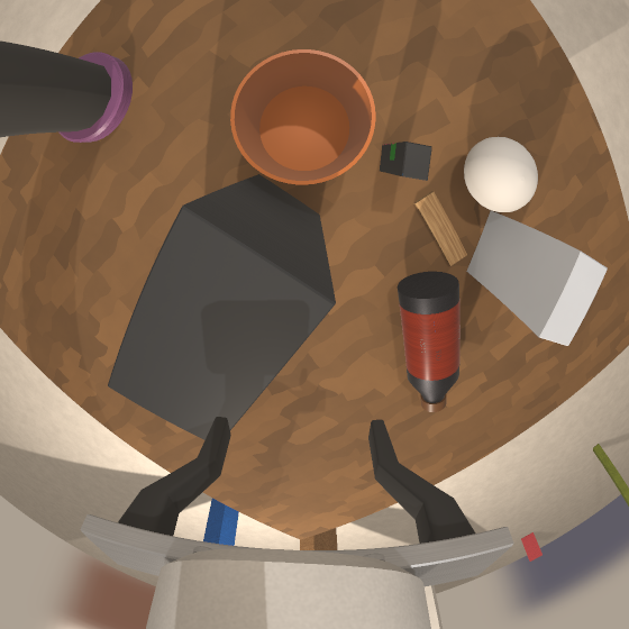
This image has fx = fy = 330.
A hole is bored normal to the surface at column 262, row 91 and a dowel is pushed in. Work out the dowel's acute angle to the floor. 2 degrees
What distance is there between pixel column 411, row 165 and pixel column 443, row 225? 10 centimeters
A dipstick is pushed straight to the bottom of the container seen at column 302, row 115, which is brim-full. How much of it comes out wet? 9 centimeters
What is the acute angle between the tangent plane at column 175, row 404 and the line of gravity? 90 degrees
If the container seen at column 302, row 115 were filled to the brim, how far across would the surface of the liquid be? 8 centimeters
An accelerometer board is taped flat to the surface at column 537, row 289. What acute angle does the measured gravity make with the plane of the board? 0 degrees
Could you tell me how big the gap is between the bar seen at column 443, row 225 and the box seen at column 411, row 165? 3 centimeters
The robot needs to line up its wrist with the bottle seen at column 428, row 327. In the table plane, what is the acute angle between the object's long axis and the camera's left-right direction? 77 degrees
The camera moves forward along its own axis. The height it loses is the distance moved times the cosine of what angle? 28 degrees
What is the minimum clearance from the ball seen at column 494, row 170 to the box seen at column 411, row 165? 5 centimeters
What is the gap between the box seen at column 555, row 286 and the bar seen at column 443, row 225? 1 centimeter
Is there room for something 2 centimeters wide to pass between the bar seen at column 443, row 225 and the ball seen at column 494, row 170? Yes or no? Yes
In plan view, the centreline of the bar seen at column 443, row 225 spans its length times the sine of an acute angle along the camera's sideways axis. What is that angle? 35 degrees
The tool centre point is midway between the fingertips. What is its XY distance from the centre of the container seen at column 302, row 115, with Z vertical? 11 centimeters
